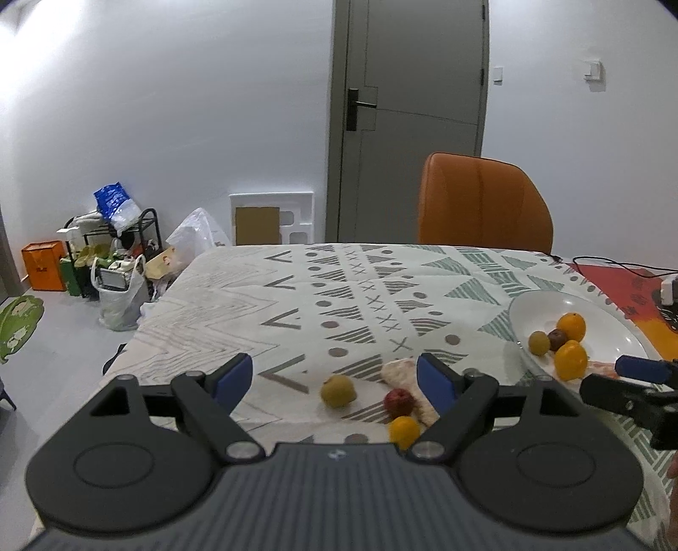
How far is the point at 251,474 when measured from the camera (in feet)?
0.165

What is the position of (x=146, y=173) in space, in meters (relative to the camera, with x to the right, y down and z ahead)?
(-1.089, -0.630, 1.491)

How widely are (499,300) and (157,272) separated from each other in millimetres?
1581

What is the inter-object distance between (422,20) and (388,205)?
1.130 meters

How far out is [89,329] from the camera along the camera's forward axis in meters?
1.340

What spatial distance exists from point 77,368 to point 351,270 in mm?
1489

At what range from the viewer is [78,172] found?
1.396 meters

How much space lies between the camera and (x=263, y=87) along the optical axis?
4.485 ft

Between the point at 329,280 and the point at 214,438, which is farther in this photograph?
the point at 329,280

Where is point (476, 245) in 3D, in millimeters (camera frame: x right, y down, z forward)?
(392, -106, 821)

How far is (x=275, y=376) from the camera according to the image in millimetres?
263

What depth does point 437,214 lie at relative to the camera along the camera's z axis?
71.3 cm

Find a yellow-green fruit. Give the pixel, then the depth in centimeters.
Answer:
[338,391], 23.8 centimeters

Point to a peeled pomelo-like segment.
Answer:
(402, 373)

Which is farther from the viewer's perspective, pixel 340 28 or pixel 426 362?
pixel 340 28

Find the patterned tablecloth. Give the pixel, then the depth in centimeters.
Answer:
(322, 297), 39.0 centimeters

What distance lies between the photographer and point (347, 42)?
1.279m

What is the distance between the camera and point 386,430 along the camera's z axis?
225 millimetres

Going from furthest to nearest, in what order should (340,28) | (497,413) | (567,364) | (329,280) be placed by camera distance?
1. (340,28)
2. (329,280)
3. (567,364)
4. (497,413)

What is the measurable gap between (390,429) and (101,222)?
1916 millimetres

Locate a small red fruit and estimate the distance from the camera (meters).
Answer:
[398,402], 0.232 meters
